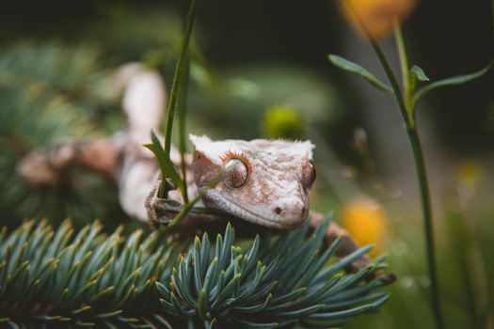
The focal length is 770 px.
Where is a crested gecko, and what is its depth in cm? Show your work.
Pixel: (238, 165)
Edges: (32, 151), (357, 244)
Size in the image = sqrt((357 - 32)^2 + (244 - 151)^2) = 338 px
True size: about 8.5 cm
Depth = focal length * true size / size in the image = 770 * 8.5 / 338 = 19.4 cm
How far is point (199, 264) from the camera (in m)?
0.168
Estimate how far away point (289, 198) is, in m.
0.178
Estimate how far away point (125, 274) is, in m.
0.180
